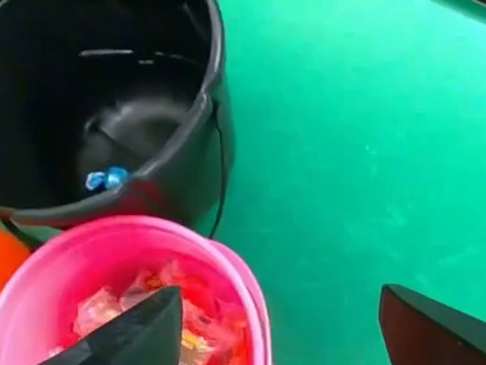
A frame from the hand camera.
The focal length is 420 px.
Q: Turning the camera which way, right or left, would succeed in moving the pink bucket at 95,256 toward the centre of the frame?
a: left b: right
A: a: left
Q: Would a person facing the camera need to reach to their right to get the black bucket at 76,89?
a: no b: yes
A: b: yes
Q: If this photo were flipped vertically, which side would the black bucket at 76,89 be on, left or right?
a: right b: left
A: b: left
